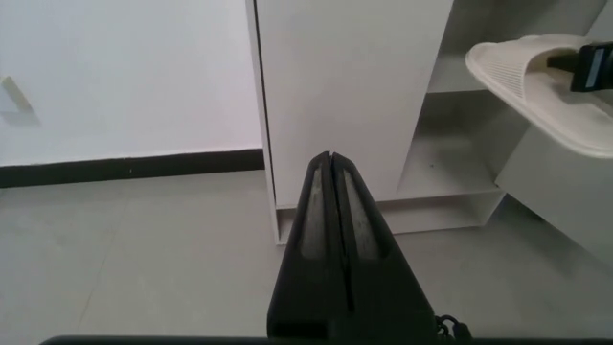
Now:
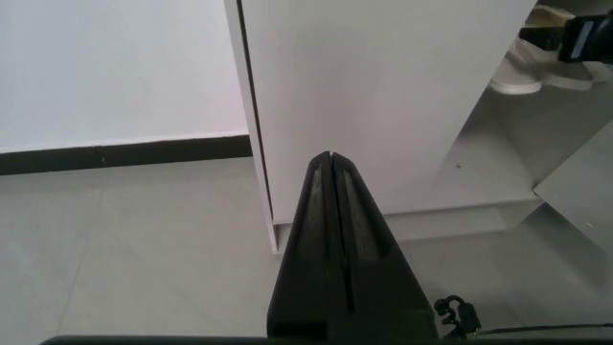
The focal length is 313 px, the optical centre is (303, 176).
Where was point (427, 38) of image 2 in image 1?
[383, 48]
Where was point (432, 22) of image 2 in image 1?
[385, 37]
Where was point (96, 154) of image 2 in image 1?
[126, 166]
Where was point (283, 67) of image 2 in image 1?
[285, 68]
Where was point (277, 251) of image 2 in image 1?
[279, 242]
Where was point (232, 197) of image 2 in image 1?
[241, 201]
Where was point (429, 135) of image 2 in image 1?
[397, 125]
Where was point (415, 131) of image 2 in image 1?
[385, 122]
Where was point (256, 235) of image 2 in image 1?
[261, 231]
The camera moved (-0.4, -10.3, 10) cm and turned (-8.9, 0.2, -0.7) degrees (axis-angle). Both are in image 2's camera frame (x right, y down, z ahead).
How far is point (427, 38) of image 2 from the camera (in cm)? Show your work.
Same point in image 1: (383, 48)
Lens distortion: small
Corrected for the turn = (383, 48) rotated by (8.9, -0.2, 0.7) degrees = (390, -12)
Parallax in y = -12 - 38 = -50 px
Pixels from centre = -12 - 176 = -188 px
Depth = (focal length * move down - pixels from centre * move ahead) / parallax = (313 * (-10.3) - (-188) * 10) / (-50) = (-3223.9 - (-1880)) / (-50) = -1343.9 / (-50) = 26.9 cm
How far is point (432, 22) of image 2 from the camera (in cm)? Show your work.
Same point in image 1: (385, 37)
Lens distortion: small
Corrected for the turn = (385, 37) rotated by (8.9, -0.2, 0.7) degrees = (393, -25)
Parallax in y = -25 - 22 = -47 px
Pixels from centre = -25 - 176 = -201 px
Depth = (focal length * move down - pixels from centre * move ahead) / parallax = (313 * (-10.3) - (-201) * 10) / (-47) = (-3223.9 - (-2010)) / (-47) = -1213.9 / (-47) = 25.8 cm
